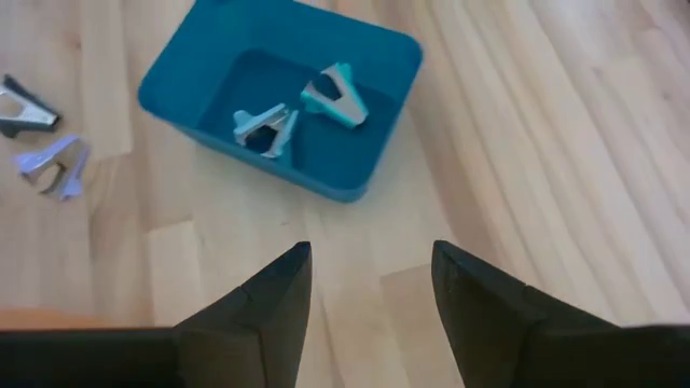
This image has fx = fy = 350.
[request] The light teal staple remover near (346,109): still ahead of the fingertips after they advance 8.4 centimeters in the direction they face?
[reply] Yes
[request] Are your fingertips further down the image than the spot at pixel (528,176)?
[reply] Yes
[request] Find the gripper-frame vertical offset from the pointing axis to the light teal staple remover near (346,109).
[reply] Up by 2.1 centimeters
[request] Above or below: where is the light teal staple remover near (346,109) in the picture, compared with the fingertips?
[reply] Above
